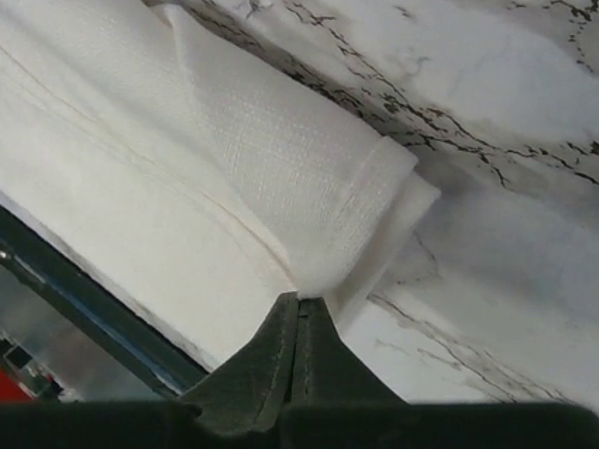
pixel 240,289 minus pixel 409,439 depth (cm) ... 17
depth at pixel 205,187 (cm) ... 18
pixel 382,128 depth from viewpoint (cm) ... 13
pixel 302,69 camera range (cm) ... 14
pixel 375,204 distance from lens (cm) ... 12
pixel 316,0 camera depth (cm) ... 12
